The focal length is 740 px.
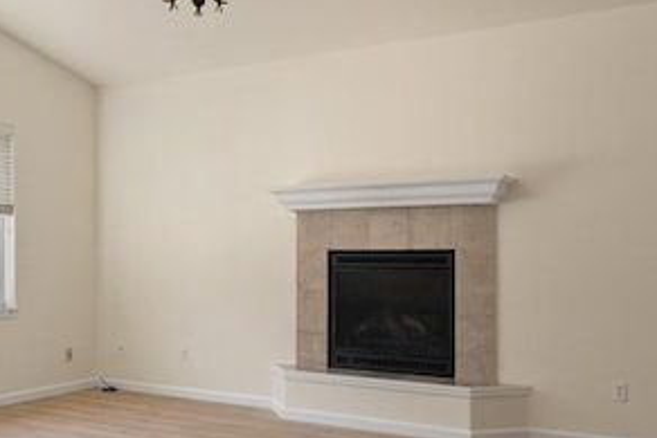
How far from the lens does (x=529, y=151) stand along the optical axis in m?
5.13

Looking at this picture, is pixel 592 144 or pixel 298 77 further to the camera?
pixel 298 77

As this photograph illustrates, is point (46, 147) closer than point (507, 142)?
No

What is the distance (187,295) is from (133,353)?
0.83 metres

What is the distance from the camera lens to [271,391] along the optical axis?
5896mm

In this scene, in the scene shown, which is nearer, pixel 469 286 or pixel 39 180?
pixel 469 286

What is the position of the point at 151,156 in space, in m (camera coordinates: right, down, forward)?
(-1.59, -0.56, 6.58)

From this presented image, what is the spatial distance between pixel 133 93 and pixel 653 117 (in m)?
4.26

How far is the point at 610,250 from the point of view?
4865mm

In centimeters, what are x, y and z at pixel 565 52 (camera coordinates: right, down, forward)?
(153, -108, 505)

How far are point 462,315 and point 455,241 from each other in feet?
1.71

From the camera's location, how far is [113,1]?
17.5 feet

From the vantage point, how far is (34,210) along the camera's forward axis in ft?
20.5

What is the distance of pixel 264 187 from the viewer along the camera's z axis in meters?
6.06

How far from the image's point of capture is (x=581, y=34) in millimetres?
5007

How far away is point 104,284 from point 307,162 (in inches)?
93.3

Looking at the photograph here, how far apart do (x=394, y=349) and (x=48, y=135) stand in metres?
3.51

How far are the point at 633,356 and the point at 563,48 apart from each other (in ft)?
6.65

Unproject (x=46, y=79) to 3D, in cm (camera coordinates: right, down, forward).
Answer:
(-248, -122, 640)

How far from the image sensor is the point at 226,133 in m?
6.25

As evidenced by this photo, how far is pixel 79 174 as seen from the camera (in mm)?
6709
